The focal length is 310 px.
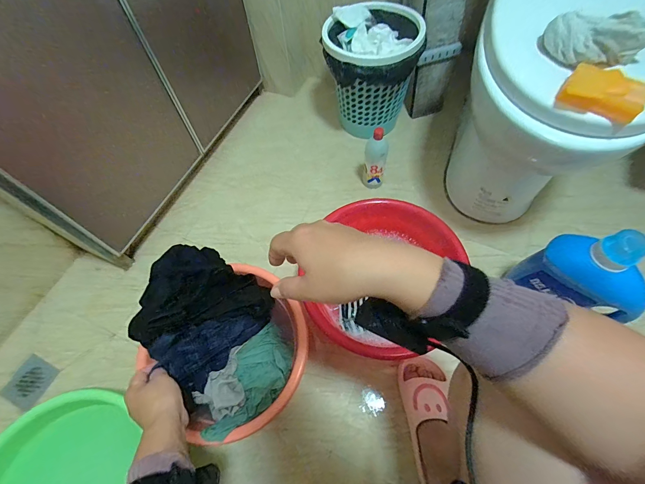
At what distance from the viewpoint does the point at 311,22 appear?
0.959 m

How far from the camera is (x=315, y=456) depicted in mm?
637

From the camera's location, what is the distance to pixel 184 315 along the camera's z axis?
560 millimetres

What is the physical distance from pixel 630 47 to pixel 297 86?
2.807 ft

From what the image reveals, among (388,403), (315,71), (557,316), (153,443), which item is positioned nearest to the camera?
(557,316)

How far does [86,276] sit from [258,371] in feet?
1.922

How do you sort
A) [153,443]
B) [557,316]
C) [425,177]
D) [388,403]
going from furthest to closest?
1. [425,177]
2. [388,403]
3. [153,443]
4. [557,316]

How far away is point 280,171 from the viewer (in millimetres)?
969

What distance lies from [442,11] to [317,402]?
1.003m

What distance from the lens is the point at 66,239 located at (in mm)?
810

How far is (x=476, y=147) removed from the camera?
0.696 m

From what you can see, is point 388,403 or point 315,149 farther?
point 315,149

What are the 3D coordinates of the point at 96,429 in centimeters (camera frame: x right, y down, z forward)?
(-45.2, 37.5, 61.9)

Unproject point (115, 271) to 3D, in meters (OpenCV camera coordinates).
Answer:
(-0.561, 0.081, 0.839)

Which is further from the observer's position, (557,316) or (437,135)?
(437,135)

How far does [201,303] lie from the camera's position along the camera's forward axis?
1.909 feet

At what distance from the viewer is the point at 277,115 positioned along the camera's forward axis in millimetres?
1069

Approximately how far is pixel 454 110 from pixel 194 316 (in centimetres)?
93.6

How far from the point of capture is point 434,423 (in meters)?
0.580

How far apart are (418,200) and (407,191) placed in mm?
41

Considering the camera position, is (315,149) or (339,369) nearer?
(339,369)

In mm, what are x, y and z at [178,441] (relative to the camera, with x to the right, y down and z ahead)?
(-179, 248, 384)

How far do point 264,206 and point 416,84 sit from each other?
1.945ft
